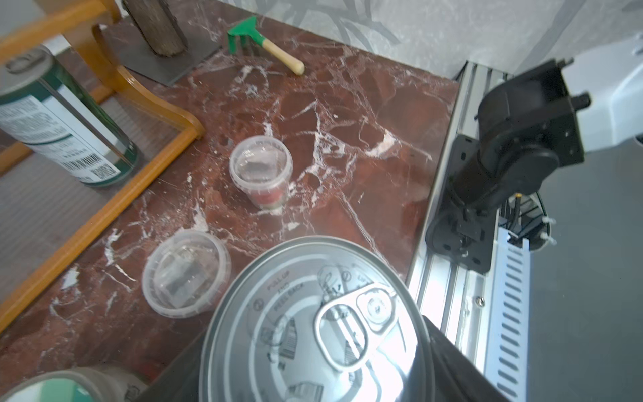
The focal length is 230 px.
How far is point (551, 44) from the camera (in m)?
0.399
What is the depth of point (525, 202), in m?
0.317
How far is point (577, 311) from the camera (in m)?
0.255
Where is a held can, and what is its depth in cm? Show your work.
Position in the image: (295, 299)
Opposite edges: (211, 318), (424, 318)
Apparent span = 424 - 211 = 213 px
True span ≈ 7.4 cm
Depth = focal length * true span / apparent span = 230 * 7.4 / 213 = 8.0 cm
